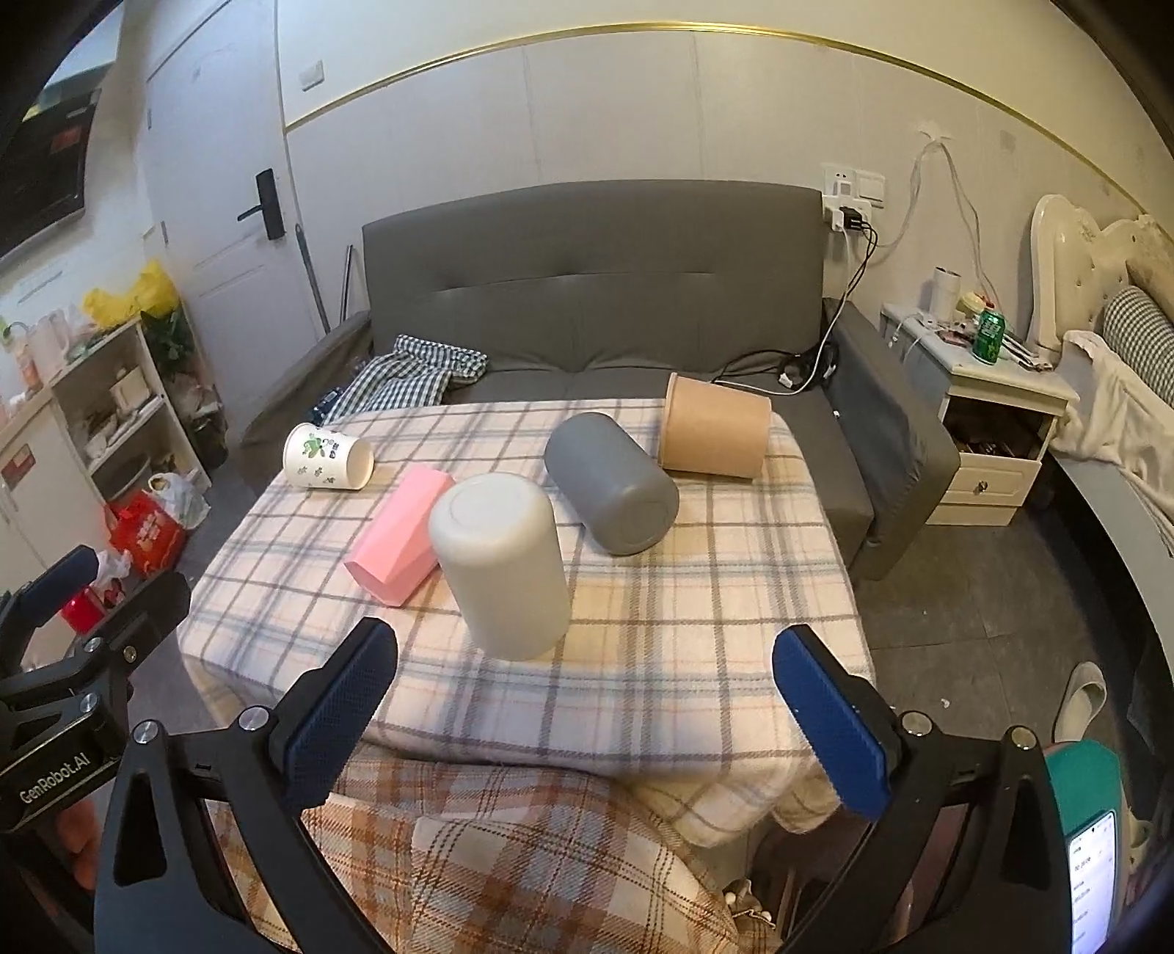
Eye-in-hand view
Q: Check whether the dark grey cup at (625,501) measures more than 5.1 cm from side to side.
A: yes
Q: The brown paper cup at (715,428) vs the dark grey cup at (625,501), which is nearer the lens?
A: dark grey cup
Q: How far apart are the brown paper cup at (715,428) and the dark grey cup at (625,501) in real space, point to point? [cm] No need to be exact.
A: 11
